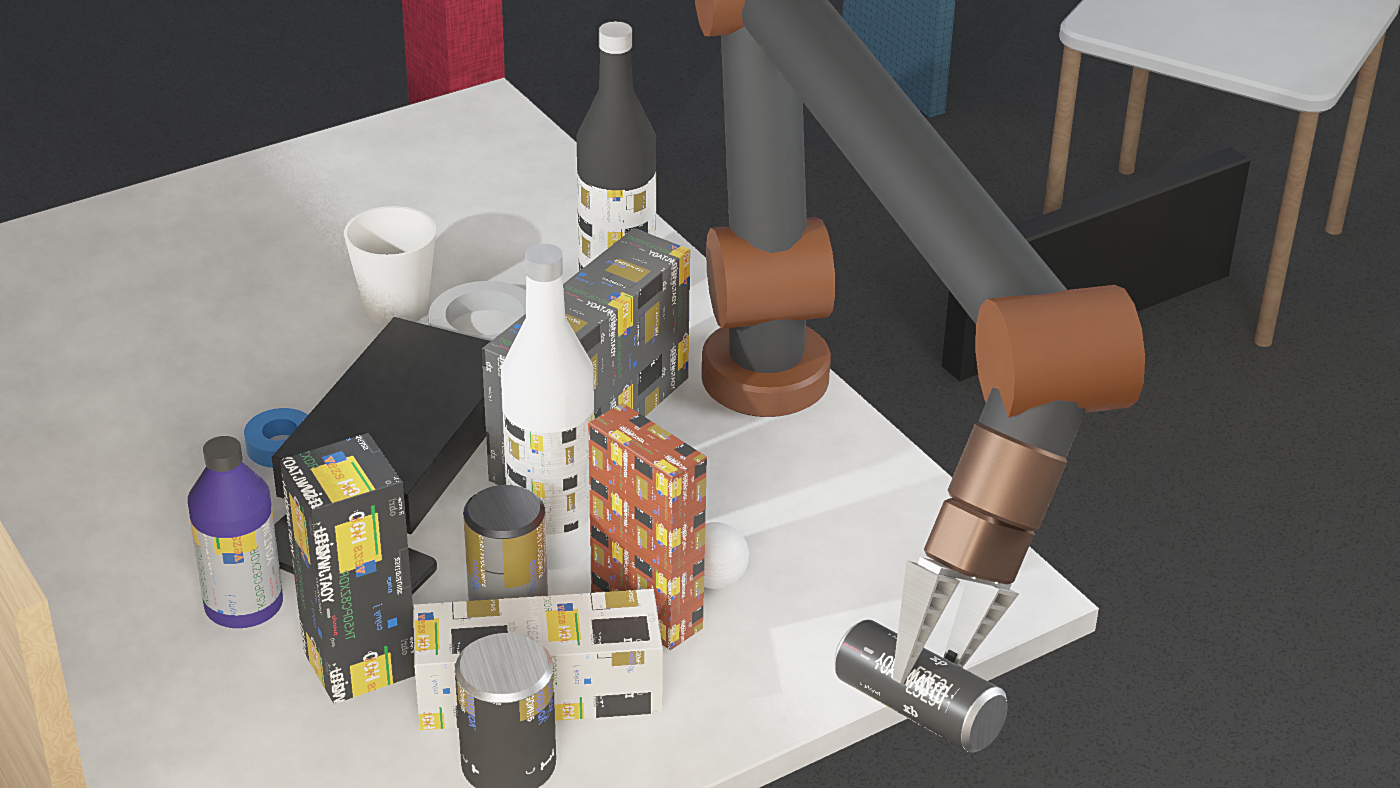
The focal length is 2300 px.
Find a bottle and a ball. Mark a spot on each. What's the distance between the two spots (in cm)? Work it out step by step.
Bottle: pixel (550, 410), depth ≈ 187.2 cm
Ball: pixel (723, 555), depth ≈ 192.5 cm
Offset in the image plane ≈ 18.7 cm
Depth offset = 192.5 - 187.2 = 5.3 cm
Total distance = √(offset in the image plane² + depth offset²) = √(18.7² + 5.3²) = 19.4 cm
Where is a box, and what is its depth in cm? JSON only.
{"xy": [648, 517], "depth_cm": 183.6}
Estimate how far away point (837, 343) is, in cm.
368.2
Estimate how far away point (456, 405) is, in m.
2.081
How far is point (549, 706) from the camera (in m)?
1.736
